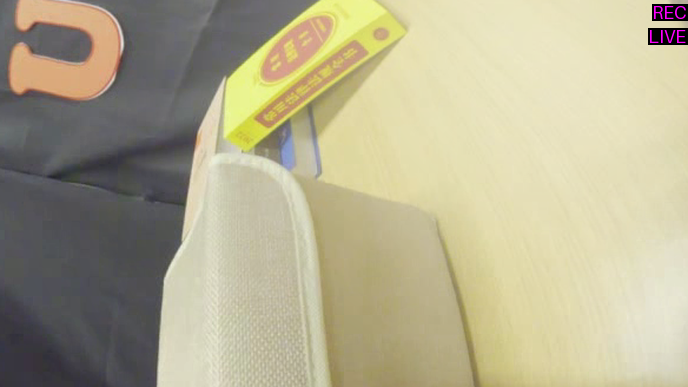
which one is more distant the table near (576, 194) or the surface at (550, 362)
the table near (576, 194)
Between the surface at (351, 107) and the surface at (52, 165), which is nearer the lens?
the surface at (351, 107)
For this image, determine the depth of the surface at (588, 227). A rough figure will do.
around 19 cm
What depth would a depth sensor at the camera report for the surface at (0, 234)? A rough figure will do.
around 70 cm
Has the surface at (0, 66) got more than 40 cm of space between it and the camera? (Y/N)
Y
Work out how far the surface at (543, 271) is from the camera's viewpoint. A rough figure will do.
around 20 cm
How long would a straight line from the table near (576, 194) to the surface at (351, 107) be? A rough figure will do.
around 32 cm
